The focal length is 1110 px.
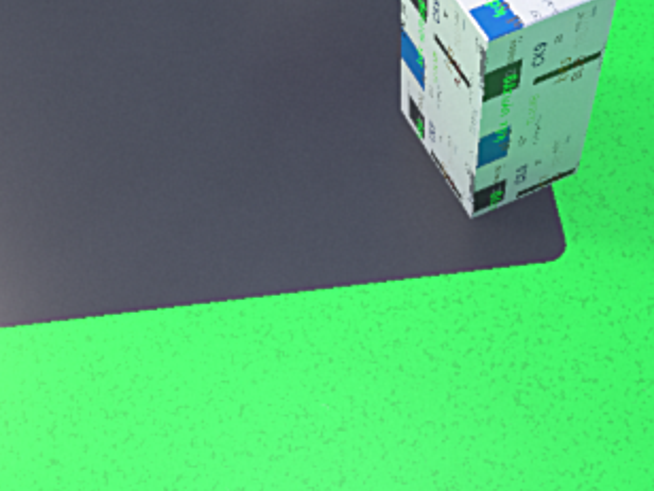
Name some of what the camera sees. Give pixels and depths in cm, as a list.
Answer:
- box [500,43]: 43.4 cm

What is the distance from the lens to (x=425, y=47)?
0.499 meters

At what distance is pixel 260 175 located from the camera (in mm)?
559

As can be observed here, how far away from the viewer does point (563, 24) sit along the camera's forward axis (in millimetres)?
442

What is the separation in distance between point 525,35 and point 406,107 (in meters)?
0.132

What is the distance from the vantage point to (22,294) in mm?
531

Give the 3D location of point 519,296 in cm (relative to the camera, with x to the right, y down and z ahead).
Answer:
(8.8, 2.3, 51.5)

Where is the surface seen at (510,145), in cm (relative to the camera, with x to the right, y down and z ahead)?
(8.1, -4.4, 49.9)

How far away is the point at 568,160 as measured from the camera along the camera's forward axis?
1.747ft

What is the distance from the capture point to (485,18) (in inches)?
17.14

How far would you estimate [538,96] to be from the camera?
47.6 centimetres

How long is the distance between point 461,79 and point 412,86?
0.069 metres

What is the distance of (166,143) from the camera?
1.880 feet
